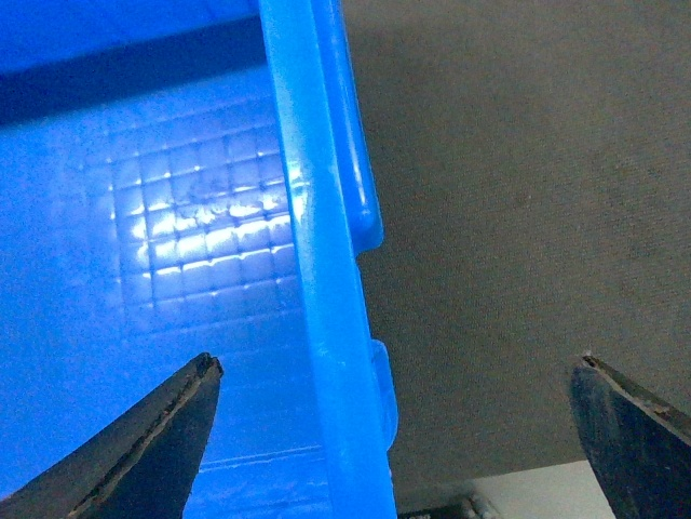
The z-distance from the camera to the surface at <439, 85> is 11.6 in.
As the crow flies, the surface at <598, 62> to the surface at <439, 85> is 4.1 in.
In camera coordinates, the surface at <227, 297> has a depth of 10.8 in.
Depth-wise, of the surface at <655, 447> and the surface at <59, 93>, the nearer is the surface at <655, 447>.
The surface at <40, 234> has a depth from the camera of 11.8 in.
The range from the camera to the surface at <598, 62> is 11.2 in.
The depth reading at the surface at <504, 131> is 11.2 in.
